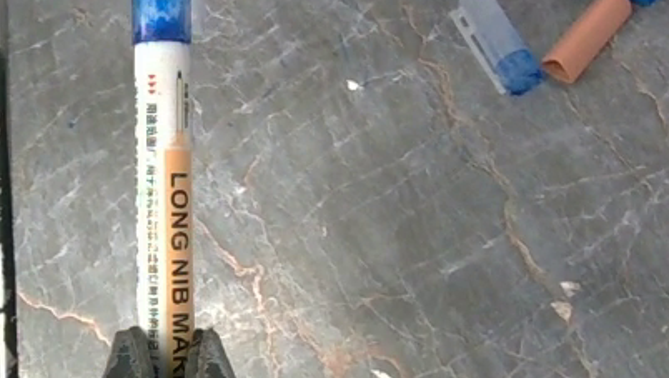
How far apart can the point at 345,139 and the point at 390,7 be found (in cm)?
5.6

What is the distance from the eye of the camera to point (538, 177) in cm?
25.9

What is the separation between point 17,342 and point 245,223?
112 millimetres

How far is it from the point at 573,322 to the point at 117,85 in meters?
0.207

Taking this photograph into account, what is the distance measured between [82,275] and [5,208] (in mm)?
59

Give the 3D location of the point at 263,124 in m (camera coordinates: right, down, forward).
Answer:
(-0.029, -0.026, 0.292)

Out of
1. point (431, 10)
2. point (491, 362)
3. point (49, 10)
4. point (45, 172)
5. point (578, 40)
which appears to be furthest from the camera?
point (49, 10)

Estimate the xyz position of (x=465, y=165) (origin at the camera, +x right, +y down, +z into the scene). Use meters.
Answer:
(0.043, -0.007, 0.266)

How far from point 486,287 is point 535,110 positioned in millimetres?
64

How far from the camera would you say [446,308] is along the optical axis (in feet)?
0.821

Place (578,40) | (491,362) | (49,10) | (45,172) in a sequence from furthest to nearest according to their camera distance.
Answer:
(49,10) → (45,172) → (578,40) → (491,362)

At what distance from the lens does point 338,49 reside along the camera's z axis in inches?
11.63

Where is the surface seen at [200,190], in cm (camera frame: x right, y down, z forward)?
(-5.4, 0.1, 28.8)

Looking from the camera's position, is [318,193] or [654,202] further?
[318,193]

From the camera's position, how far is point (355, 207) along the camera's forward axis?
0.270 meters

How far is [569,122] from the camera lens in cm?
26.3

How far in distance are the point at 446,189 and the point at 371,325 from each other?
2.14 inches

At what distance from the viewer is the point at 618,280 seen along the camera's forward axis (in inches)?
9.51

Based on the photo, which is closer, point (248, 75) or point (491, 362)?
point (491, 362)

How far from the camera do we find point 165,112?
137 millimetres

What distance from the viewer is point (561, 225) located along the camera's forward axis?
25.2cm

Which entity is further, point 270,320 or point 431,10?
point 431,10

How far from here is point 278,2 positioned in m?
0.311
